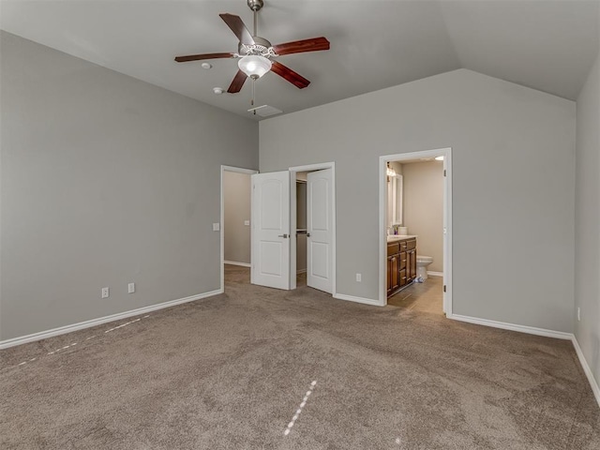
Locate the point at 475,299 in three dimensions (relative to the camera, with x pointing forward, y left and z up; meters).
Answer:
(3.55, -2.05, -0.87)

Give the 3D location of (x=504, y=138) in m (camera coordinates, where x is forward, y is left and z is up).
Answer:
(3.34, -2.24, 0.95)

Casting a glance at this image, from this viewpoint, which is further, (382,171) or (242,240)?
(242,240)

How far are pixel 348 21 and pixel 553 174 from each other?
100 inches

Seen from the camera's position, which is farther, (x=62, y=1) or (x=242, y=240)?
(x=242, y=240)

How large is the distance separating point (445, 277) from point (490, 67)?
7.74 feet

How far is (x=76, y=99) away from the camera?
3.39 meters

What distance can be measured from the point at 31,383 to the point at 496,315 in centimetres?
439

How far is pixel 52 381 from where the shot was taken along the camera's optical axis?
2.34m

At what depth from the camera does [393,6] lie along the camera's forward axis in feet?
7.99

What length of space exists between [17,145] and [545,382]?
5.06 metres

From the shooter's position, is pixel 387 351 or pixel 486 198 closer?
pixel 387 351

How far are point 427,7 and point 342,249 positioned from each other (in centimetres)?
305

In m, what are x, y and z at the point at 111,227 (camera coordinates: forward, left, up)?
(3.69, 2.29, -0.03)

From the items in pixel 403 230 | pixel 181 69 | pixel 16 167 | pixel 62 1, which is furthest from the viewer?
pixel 403 230

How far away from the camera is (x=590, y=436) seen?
173 cm

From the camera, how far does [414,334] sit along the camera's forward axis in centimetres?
323

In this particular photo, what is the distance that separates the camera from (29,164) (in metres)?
3.07

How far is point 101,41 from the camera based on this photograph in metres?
3.07

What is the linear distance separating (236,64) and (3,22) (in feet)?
6.93

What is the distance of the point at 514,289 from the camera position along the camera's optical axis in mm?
3326

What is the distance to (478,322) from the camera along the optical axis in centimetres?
351

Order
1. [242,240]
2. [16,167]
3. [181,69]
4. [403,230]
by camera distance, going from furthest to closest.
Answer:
[242,240], [403,230], [181,69], [16,167]
